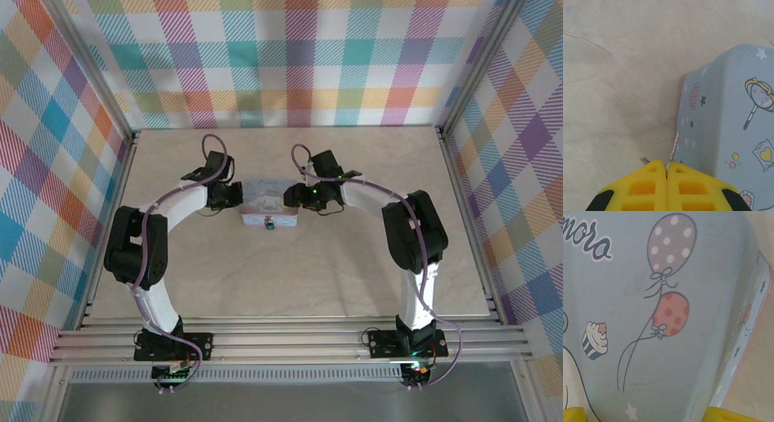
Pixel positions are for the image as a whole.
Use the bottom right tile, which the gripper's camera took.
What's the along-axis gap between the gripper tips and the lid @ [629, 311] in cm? Roughly 0.8 centimetres
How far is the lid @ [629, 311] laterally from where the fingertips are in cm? 0.5 centimetres to the left
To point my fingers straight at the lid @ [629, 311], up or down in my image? Up
